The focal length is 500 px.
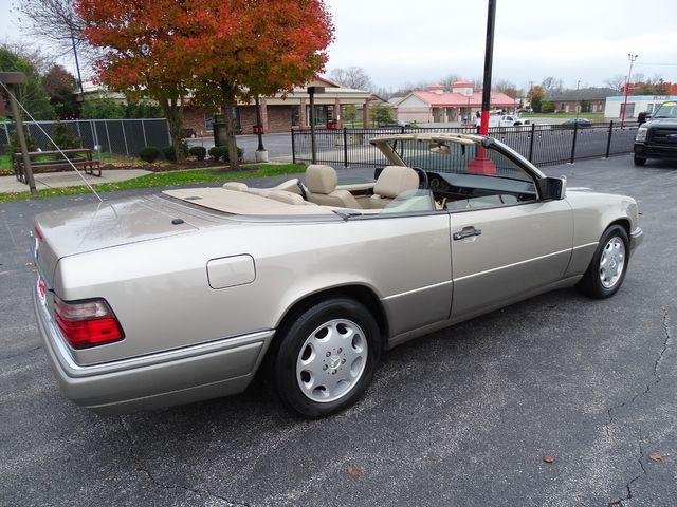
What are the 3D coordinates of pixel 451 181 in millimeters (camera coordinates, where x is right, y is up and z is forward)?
(986, 634, 4359)

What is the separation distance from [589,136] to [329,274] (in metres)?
21.5

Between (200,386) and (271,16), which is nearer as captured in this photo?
(200,386)

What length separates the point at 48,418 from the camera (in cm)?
291

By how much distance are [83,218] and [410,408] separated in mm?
2205

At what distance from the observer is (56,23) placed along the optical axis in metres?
25.0

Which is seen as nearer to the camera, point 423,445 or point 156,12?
point 423,445

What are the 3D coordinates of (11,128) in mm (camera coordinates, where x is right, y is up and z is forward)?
(-14351, 5495, 21844)

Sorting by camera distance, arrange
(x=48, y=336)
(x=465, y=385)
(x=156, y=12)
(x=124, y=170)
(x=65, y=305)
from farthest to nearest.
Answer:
(x=124, y=170)
(x=156, y=12)
(x=465, y=385)
(x=48, y=336)
(x=65, y=305)

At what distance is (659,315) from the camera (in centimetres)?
421

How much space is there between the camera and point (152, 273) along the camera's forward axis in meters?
2.19

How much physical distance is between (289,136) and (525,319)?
37.0 m

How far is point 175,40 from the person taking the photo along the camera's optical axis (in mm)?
12344

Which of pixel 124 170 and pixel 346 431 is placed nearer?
pixel 346 431

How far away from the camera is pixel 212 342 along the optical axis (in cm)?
233

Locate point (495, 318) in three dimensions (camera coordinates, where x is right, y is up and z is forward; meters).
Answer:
(1.33, -0.55, 4.23)

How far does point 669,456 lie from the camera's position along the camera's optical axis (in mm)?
2500

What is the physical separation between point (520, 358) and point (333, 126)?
1481 inches

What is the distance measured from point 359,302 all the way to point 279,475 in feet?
3.30

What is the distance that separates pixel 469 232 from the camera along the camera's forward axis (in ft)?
10.6

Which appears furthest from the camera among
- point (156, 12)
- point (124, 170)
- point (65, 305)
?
point (124, 170)

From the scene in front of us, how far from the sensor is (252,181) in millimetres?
13469

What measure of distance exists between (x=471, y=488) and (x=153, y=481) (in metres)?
1.51
